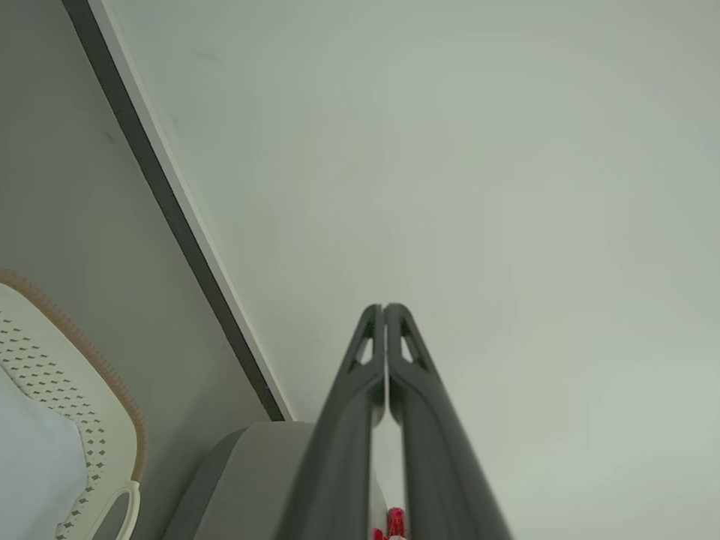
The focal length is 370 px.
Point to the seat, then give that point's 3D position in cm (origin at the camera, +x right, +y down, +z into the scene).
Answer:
(249,473), at (-19.0, 35.1, 61.9)

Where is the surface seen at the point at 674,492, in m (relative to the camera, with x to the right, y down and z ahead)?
(0.911, 0.644, 0.954)

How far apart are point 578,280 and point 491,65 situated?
0.415 m

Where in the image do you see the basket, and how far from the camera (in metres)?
(77, 352), 0.374 metres

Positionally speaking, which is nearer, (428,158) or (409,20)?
(409,20)

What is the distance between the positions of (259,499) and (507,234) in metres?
0.612

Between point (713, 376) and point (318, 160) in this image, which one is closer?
point (318, 160)

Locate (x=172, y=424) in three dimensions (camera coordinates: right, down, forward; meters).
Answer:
(-0.343, 0.283, 0.669)

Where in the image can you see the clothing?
[395, 521]

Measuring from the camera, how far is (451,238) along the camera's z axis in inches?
26.12

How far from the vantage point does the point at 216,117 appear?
2.005 ft

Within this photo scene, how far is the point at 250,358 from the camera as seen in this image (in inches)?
34.84

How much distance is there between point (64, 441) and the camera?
42.2cm

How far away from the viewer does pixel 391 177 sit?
62.2 centimetres

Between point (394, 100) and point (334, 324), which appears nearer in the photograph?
point (394, 100)

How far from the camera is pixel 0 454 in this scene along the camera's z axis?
0.365m

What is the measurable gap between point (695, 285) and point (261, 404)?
1.009 meters

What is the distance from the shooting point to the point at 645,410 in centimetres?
81.4

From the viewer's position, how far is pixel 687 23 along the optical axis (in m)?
0.462

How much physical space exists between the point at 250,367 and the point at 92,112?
23.59 inches
